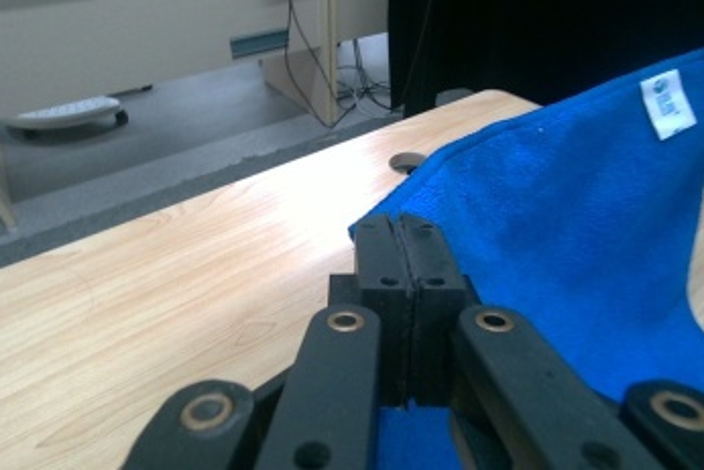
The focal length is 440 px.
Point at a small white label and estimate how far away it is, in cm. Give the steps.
Position in the image: (670, 110)
Edges: (657, 75), (677, 131)
Span in pixels = sqrt((677 - 657)^2 + (131 - 75)^2) = 59 px
Actual span ≈ 3.1 cm
Depth = focal length * actual span / span in pixels = 440 * 3.1 / 59 = 23.1 cm
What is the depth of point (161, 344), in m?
0.312
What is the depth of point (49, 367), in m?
0.297
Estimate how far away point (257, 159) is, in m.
1.593
